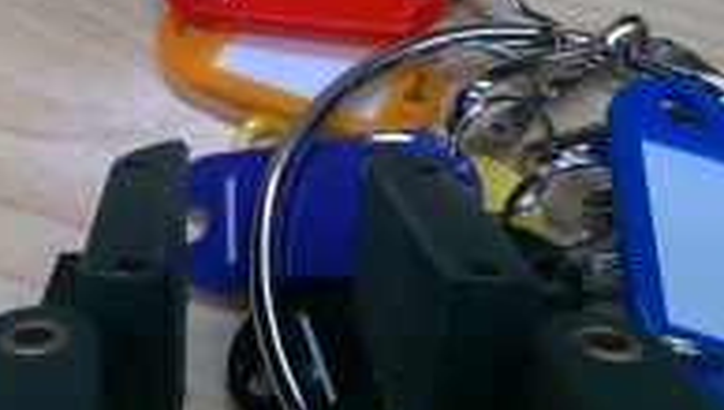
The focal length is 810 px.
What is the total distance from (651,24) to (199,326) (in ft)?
0.295

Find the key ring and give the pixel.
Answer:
(296, 300)

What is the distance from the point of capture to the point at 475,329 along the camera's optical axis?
71 mm

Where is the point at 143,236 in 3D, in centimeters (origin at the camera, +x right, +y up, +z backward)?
(-2.1, -0.3, -7.5)

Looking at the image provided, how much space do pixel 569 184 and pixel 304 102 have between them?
0.041 m

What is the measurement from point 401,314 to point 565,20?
8.1cm

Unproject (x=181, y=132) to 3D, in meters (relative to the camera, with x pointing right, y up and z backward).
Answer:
(-0.030, 0.012, -0.130)

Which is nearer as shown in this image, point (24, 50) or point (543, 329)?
point (543, 329)

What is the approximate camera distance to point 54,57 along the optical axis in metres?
0.134

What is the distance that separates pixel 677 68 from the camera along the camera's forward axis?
0.434ft

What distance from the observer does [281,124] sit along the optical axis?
5.13 inches

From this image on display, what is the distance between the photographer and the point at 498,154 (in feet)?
0.429

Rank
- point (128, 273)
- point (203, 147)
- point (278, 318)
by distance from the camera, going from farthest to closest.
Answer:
point (203, 147)
point (278, 318)
point (128, 273)

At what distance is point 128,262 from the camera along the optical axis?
7.1cm

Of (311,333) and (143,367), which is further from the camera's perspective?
(311,333)

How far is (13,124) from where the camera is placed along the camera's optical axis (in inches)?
5.03

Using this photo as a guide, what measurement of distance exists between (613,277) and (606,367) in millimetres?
45

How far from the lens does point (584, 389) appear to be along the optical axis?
0.215 ft
